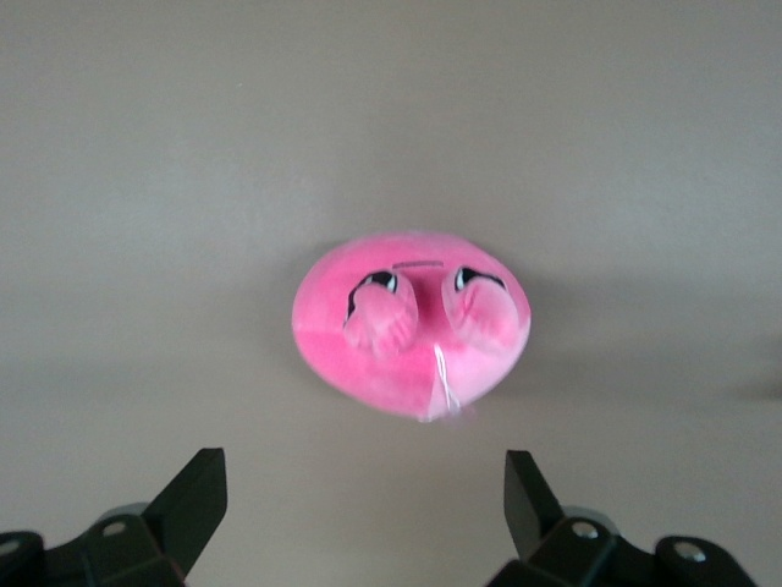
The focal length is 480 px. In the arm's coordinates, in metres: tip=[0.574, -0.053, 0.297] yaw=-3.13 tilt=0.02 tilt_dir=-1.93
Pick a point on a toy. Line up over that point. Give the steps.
Toy: pixel (413, 322)
Going straight down, the gripper lands at: (378, 371)
Error right in the image: about 0.022 m
Error up in the image: about 0.039 m
Image right, in the arm's axes = (cos(yaw), sin(yaw)) = (cos(-3.13), sin(-3.13)) = (-1.000, -0.012)
Image up, in the arm's axes = (-sin(yaw), cos(yaw)) = (0.012, -1.000)
Move = error right * image right + error up * image up = 0.022 * (-1.000, -0.012) + 0.039 * (0.012, -1.000) = (-0.022, -0.039) m
Target = tip + move = (0.574, -0.053) + (-0.022, -0.039) = (0.552, -0.092) m
Length of the move = sqrt((-0.022)^2 + (-0.039)^2) = 0.045 m
Lined up to begin with (within 0.02 m)? 0.045 >= 0.02, so no
